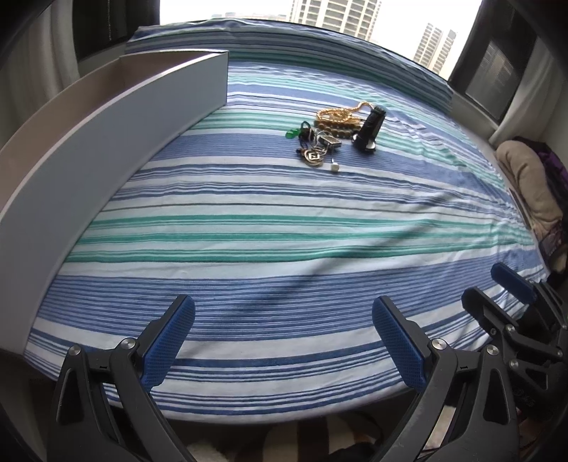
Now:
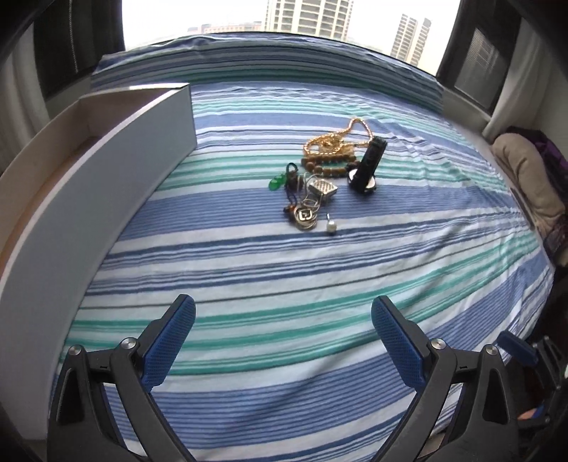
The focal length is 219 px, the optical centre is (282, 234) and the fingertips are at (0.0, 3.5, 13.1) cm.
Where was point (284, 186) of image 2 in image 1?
[298, 136]
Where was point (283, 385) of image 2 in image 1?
[284, 277]
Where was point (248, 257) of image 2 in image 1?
[263, 177]
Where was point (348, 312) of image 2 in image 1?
[345, 229]
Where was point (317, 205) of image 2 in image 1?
[324, 150]
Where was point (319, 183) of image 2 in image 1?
[327, 137]
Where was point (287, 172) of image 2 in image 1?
[301, 128]
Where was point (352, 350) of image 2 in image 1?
[347, 260]
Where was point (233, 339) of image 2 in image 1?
[243, 234]
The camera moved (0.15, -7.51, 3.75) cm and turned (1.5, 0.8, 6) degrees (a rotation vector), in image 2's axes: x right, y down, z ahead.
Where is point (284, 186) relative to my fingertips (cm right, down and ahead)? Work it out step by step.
Same point in image 1: (298, 136)
Lens distortion: too large to triangulate
Depth by eye ~ 25.5 cm
Right of the camera ~ 0.3 cm
Down from the camera ~ -5.8 cm
Offset = (right, down, depth) - fingertips = (0.3, -5.8, 25.5) - (0.0, 3.5, 13.1) = (0.3, -9.3, 12.4) cm
Between the fingers? no
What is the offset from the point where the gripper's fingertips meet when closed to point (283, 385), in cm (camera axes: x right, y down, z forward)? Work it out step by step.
Same point in image 1: (284, 277)
Lens distortion: too large to triangulate
Depth by eye ~ 14.0 cm
Right of the camera ~ 0.1 cm
Down from the camera ~ 11.6 cm
Offset = (right, down, depth) - fingertips = (0.1, 11.6, 14.0) - (0.0, 3.5, 13.1) = (0.1, 8.1, 0.9) cm
Between the fingers? no
